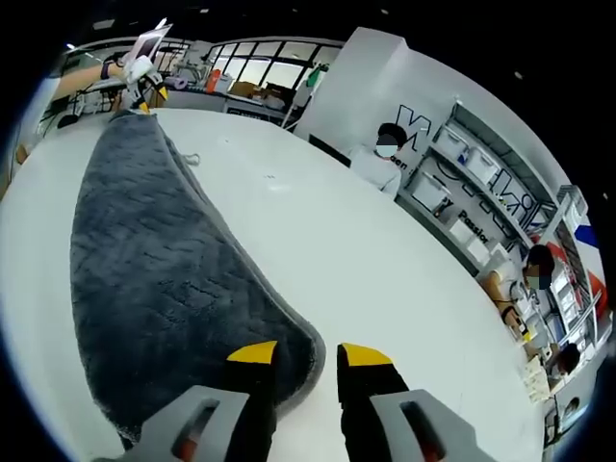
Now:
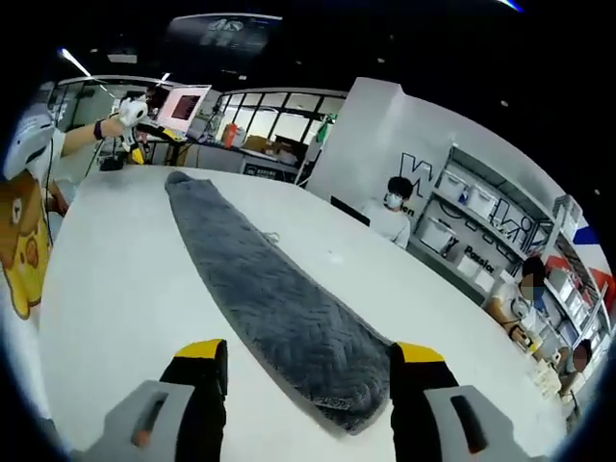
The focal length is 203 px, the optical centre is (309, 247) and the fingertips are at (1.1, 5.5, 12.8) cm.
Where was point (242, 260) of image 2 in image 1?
[127, 183]
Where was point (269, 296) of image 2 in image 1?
[118, 223]
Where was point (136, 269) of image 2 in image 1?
out of view
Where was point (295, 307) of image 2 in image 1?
[146, 239]
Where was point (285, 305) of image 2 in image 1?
[135, 236]
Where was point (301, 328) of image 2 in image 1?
[135, 273]
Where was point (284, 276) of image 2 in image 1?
[164, 198]
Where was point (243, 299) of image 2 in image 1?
[87, 229]
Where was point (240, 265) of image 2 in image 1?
[119, 188]
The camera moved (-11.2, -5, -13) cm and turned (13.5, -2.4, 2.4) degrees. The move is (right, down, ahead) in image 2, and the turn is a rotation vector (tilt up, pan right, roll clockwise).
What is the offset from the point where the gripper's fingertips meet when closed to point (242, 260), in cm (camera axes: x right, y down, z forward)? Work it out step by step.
Same point in image 1: (127, 183)
Lens distortion: too large to triangulate
Depth by eye ≈ 31.2 cm
Right of the camera ≈ -10.9 cm
Down from the camera ≈ 2.1 cm
Offset = (right, down, depth) - fingertips = (-10.9, 2.1, 31.2) - (1.1, 5.5, 12.8) = (-12.0, -3.4, 18.4) cm
Would closing now pinch that exact spot? no
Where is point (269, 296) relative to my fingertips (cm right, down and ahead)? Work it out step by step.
Same point in image 1: (118, 223)
Lens distortion: too large to triangulate
Depth by eye ≈ 26.3 cm
Right of the camera ≈ -5.5 cm
Down from the camera ≈ 6.7 cm
Offset = (right, down, depth) - fingertips = (-5.5, 6.7, 26.3) - (1.1, 5.5, 12.8) = (-6.6, 1.2, 13.5) cm
Would closing now pinch that exact spot? no
